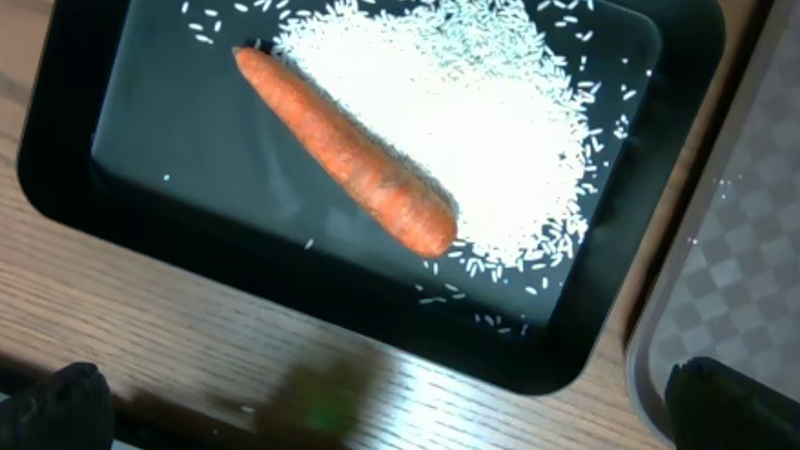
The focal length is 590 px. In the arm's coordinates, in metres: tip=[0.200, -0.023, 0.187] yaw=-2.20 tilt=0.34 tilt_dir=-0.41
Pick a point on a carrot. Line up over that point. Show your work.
Carrot: at (383, 184)
Spot straight below the gripper: (411, 211)
Gap right in the picture ≈ -0.013 m
Gap up in the picture ≈ 0.011 m
Picture right, in the arm's axes = (cos(yaw), sin(yaw)) = (cos(-2.20), sin(-2.20)) = (-0.589, -0.808)
Picture up, in the arm's axes = (-sin(yaw), cos(yaw)) = (0.808, -0.589)
Move = gap right × picture right + gap up × picture up = -0.013 × (-0.589, -0.808) + 0.011 × (0.808, -0.589) = (0.017, 0.004) m
New position = tip + move = (0.200, -0.023) + (0.017, 0.004) = (0.217, -0.019) m
Distance to move = √(0.017² + 0.004²) = 0.017 m
Lined up already (within 0.02 m)? 0.017 < 0.02, so yes
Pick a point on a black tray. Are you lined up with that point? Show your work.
Black tray: at (152, 175)
Spot straight below the gripper: (411, 211)
Gap right in the picture ≈ -0.134 m
Gap up in the picture ≈ 0.010 m
Picture right, in the arm's axes = (cos(yaw), sin(yaw)) = (cos(-2.20), sin(-2.20)) = (-0.589, -0.808)
Picture up, in the arm's axes = (-sin(yaw), cos(yaw)) = (0.808, -0.589)
Move = gap right × picture right + gap up × picture up = -0.134 × (-0.589, -0.808) + 0.010 × (0.808, -0.589) = (0.087, 0.102) m
New position = tip + move = (0.200, -0.023) + (0.087, 0.102) = (0.287, 0.079) m
Distance to move = √(0.087² + 0.102²) = 0.134 m
Lined up (within 0.02 m)? 0.134 ≥ 0.02, so no
